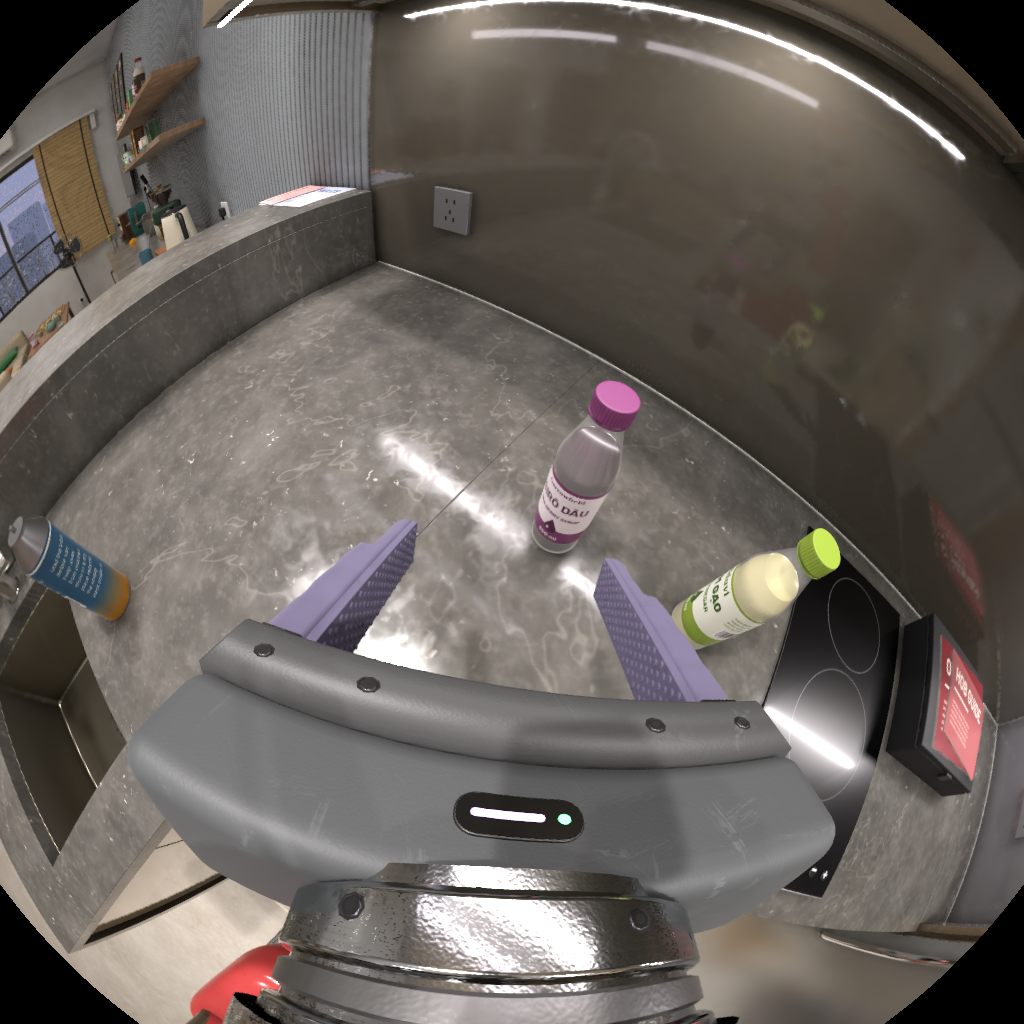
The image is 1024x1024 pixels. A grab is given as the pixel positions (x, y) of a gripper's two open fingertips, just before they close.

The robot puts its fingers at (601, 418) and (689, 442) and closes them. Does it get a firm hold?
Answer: No

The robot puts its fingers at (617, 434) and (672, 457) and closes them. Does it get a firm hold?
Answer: No

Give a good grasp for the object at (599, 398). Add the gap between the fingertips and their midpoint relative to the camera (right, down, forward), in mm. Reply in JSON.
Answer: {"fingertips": [[572, 410], [638, 441]], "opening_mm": 55, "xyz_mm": [70, -65, 276]}

